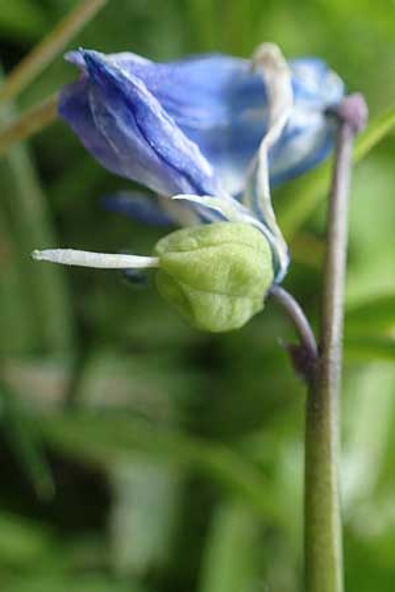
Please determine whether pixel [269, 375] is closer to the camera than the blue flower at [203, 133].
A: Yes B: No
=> B
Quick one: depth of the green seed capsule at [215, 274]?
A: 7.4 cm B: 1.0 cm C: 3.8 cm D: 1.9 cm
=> A
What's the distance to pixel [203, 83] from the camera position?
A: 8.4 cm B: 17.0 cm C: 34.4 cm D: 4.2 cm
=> A
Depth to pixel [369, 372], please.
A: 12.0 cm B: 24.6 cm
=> A
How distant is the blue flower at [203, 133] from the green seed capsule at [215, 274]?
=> 1.2 cm.
